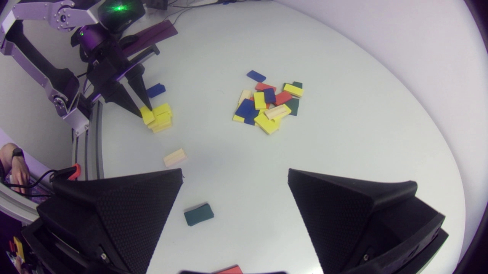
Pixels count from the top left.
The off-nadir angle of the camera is 30°.
